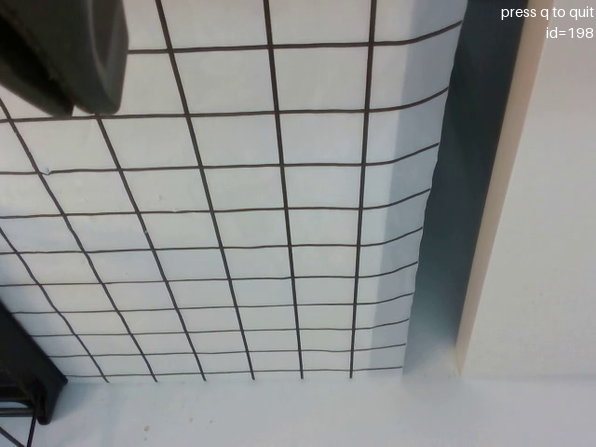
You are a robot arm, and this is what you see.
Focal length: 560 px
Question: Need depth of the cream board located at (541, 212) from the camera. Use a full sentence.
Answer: The camera's distance to the cream board located at (541, 212) comes out to 37.9 cm.

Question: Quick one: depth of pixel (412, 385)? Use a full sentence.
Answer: The distance between the lens and pixel (412, 385) is 58.2 cm.

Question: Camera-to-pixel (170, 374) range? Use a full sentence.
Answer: Pixel (170, 374) has a depth from the camera of 59.1 cm.

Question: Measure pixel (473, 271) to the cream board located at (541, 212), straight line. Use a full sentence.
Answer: Going straight from pixel (473, 271) to the cream board located at (541, 212) covers 9.9 cm.

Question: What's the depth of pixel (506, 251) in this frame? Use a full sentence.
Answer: In this image, the depth of pixel (506, 251) is roughly 41.1 cm.

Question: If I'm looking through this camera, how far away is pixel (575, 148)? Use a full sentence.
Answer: Pixel (575, 148) sits 33.3 cm from the camera.

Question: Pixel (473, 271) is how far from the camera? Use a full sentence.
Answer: Along the camera's viewing axis, pixel (473, 271) is 46.4 cm out.

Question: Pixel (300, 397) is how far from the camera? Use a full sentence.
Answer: The distance from the camera to pixel (300, 397) is 58.0 cm.

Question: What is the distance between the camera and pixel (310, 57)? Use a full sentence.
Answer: Pixel (310, 57) has a depth from the camera of 29.1 cm.

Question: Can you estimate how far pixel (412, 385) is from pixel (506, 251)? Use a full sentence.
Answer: Between pixel (506, 251) and pixel (412, 385), the distance is 22.7 cm.

